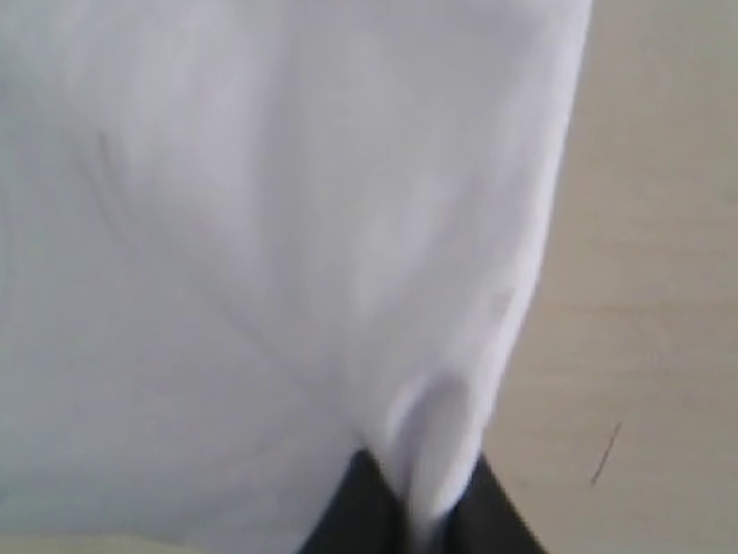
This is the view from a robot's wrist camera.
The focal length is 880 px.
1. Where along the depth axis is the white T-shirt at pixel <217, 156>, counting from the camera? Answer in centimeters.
about 18 cm
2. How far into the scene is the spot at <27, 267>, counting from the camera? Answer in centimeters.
about 19 cm
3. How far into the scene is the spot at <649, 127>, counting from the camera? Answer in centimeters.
about 16 cm
